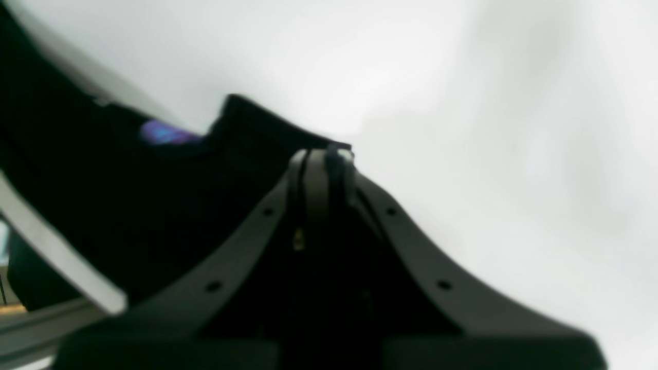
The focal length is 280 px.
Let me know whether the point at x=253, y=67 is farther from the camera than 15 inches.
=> no
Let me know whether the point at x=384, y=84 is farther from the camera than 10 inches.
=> no
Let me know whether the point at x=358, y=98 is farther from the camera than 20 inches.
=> no
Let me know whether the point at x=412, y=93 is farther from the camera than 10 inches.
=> no
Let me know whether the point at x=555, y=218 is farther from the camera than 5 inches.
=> yes
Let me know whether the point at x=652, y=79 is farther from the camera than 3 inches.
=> yes
